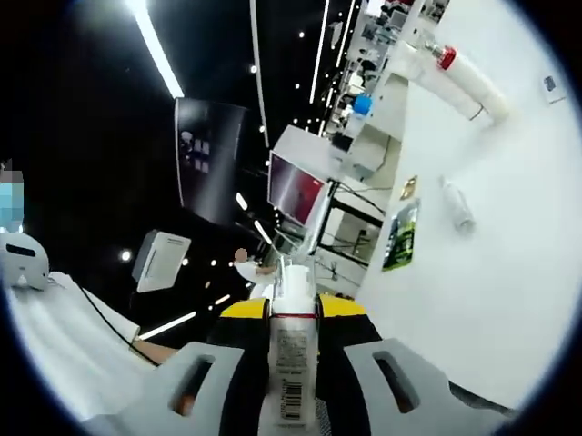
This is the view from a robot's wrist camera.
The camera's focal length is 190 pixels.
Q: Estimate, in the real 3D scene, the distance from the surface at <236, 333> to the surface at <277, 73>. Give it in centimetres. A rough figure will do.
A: Somewhere around 435 cm.
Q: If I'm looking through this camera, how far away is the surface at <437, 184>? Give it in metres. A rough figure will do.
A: About 0.29 m.
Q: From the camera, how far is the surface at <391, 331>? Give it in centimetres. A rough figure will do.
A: Roughly 24 cm.
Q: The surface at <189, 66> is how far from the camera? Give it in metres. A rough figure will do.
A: About 1.51 m.
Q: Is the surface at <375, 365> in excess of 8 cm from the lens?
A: no
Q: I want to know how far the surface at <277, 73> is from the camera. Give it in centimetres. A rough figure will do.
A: The depth is 321 cm.
